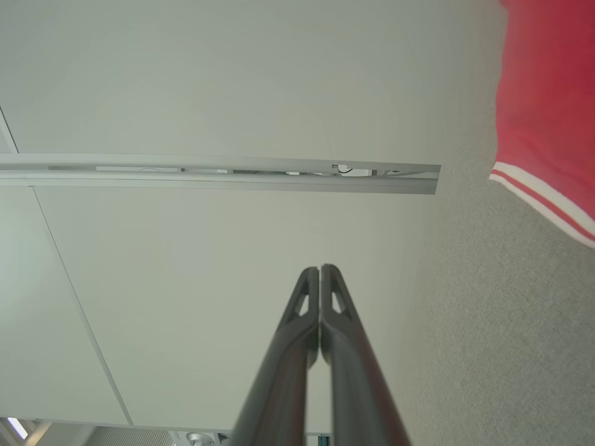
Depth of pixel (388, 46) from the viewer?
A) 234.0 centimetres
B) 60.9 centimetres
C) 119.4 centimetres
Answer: B
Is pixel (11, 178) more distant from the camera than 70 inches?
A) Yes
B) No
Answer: B
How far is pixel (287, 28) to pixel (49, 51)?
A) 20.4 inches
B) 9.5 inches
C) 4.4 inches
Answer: A
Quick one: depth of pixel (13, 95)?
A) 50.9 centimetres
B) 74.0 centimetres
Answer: B
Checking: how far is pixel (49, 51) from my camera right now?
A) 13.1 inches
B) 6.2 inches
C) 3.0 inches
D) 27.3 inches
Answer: D
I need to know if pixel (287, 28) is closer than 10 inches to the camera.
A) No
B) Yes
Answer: A
